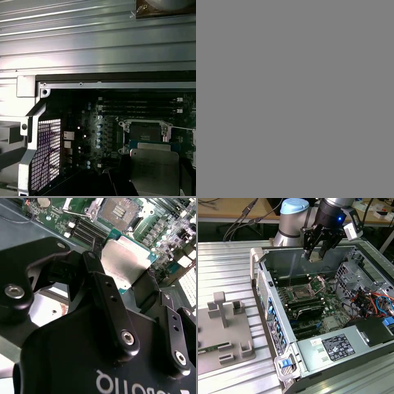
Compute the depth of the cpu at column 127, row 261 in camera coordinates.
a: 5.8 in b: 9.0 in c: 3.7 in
a
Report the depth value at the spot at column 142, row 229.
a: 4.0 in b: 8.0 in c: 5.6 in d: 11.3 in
d
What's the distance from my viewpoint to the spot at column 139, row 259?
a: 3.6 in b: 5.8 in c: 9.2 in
b
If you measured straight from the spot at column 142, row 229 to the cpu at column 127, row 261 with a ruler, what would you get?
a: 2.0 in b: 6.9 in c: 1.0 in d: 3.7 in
b
